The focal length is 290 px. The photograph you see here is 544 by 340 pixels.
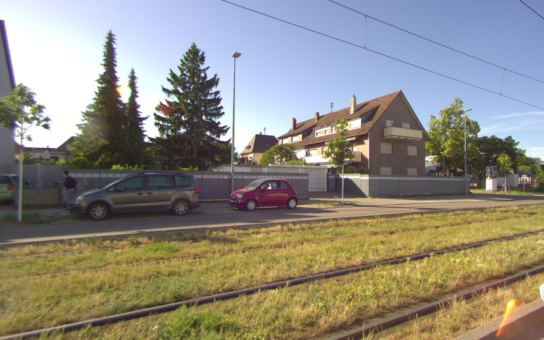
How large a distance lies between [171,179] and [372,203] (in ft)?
37.3

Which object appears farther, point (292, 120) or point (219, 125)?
point (292, 120)

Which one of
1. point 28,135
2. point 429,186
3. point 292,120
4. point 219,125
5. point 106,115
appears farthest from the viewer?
point 292,120

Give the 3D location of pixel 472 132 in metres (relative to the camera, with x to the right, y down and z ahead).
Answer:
(34.15, -6.12, 48.38)

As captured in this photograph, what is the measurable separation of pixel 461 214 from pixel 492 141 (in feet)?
151

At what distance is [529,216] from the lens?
36.7 feet

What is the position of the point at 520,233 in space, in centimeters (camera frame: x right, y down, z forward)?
(660, 163, 749)

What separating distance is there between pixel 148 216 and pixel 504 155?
48.2 meters

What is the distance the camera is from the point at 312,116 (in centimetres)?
5031

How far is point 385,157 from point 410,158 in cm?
432

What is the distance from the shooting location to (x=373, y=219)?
9.69 m

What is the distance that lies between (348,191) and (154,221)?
19.2 metres

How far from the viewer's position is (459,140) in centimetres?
4689

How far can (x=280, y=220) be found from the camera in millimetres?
9130

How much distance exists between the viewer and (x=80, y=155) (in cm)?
2405

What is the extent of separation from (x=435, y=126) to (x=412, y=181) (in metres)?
28.2

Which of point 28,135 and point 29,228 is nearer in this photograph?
point 29,228

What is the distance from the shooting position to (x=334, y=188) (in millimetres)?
27077

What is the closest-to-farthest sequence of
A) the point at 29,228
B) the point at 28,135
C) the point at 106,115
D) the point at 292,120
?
the point at 29,228
the point at 28,135
the point at 106,115
the point at 292,120

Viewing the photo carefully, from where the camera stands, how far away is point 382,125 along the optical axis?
3357 cm

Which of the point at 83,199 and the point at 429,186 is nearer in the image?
the point at 83,199

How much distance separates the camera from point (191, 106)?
116ft

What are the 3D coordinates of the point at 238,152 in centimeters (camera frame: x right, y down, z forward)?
(-697, -347, 6044)
